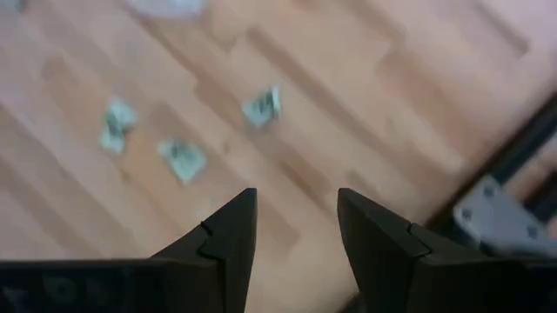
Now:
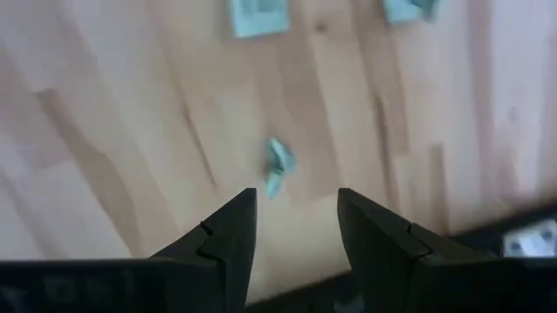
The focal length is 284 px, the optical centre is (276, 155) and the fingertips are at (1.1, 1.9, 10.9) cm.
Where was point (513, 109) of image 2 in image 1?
[389, 119]
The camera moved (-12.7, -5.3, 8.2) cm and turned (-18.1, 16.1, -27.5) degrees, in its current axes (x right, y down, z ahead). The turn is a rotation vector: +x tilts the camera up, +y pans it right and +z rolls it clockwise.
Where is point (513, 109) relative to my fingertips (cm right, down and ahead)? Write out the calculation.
Match in image 1: (389, 119)
Lens distortion: small
With the camera's turn undone = (389, 119) rotated by (18.1, -16.1, 27.5) degrees = (335, 70)
Parallax in x = 335 - 513 = -178 px
Pixels from centre = 335 - 276 = 59 px
Depth = (focal length * move right - pixels from centre * move ahead) / parallax = (284 * (-12.7) - 59 * 8.2) / (-178) = (-3606.8 - 483.8) / (-178) = -4090.6 / (-178) = 23.0 cm
Right of the camera: about 19.5 cm
Down from the camera: about -3.7 cm
Offset = (right, down, depth) - fingertips = (19.5, -3.7, 23.0) - (1.1, 1.9, 10.9) = (18.4, -5.6, 12.1) cm
Is that point where the fingertips would close? no
